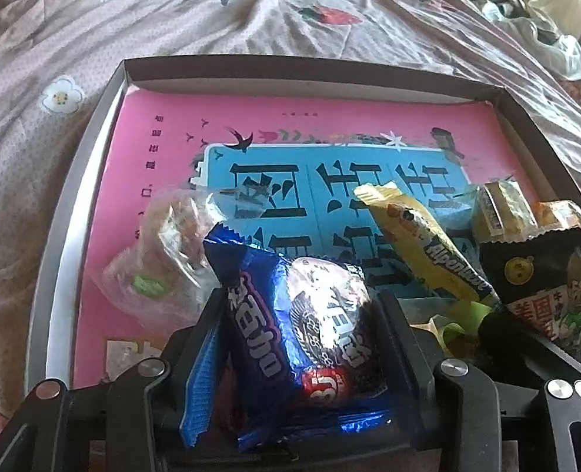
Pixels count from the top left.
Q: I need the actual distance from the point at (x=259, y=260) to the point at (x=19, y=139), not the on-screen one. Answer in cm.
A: ~18.1 centimetres.
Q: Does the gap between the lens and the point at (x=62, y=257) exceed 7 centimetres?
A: Yes.
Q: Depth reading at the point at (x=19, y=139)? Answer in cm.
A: ~17.2 centimetres.
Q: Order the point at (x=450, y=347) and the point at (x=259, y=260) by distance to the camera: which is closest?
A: The point at (x=259, y=260).
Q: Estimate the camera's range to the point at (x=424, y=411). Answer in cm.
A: ~6.8 centimetres.
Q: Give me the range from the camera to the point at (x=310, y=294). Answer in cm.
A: ~10.8 centimetres.
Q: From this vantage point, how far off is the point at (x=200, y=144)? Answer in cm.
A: ~20.7 centimetres.
